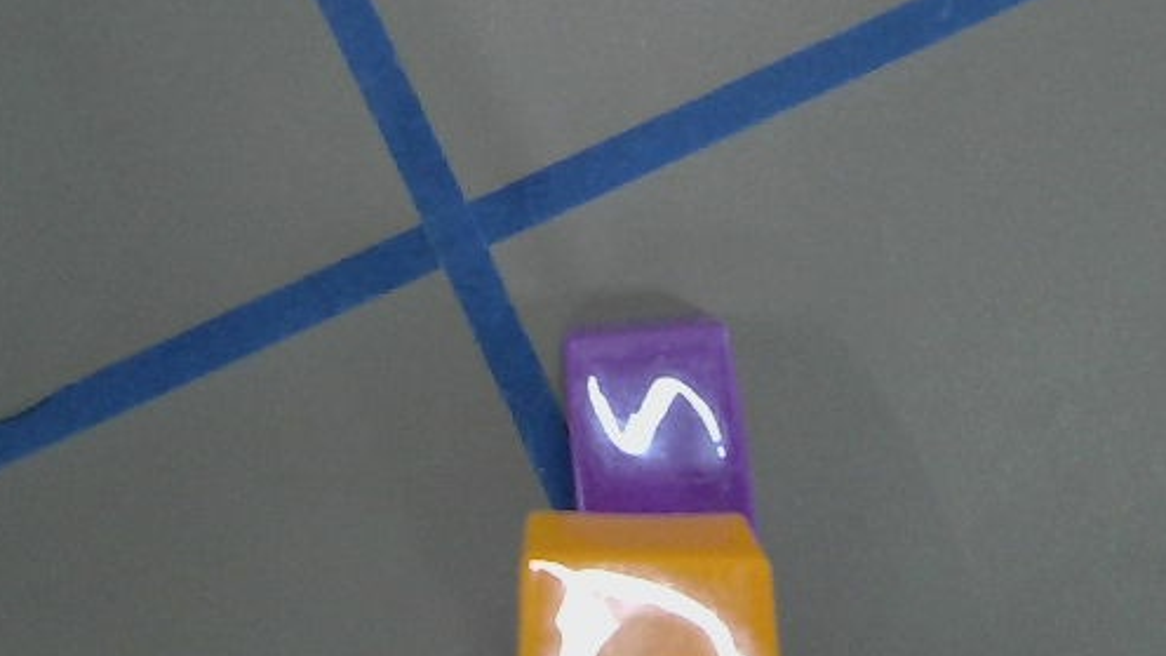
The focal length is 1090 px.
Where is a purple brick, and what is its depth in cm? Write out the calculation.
Pixel: (657, 424)
Opposite edges: (570, 433), (743, 416)
Apparent span = sqrt((743 - 570)^2 + (433 - 416)^2) = 174 px
True span: about 3.1 cm
Distance = focal length * true span / apparent span = 1090 * 3.1 / 174 = 19.4 cm
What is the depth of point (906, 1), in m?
0.222
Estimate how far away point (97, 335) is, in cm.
22.3
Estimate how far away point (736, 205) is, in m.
0.222
